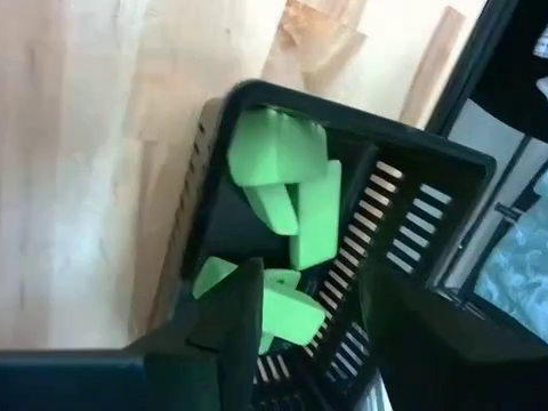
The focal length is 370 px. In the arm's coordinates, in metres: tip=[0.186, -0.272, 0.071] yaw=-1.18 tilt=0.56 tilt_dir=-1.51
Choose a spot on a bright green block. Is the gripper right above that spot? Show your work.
Bright green block: pixel (268, 199)
Going straight down, the gripper lands at: (230, 194)
Error right in the picture ≈ 0.009 m
Error up in the picture ≈ 0.003 m
Picture right, in the arm's axes = (cos(yaw), sin(yaw)) = (cos(-1.18), sin(-1.18)) = (0.381, -0.925)
Picture up, in the arm's axes = (-sin(yaw), cos(yaw)) = (0.925, 0.381)
Move = error right × picture right + error up × picture up = 0.009 × (0.381, -0.925) + 0.003 × (0.925, 0.381) = (0.006, -0.007) m
Target = tip + move = (0.186, -0.272) + (0.006, -0.007) = (0.192, -0.279) m
Distance to move = √(0.006² + (-0.007)²) = 0.009 m
Lined up (within 0.02 m)? 0.009 < 0.02, so yes
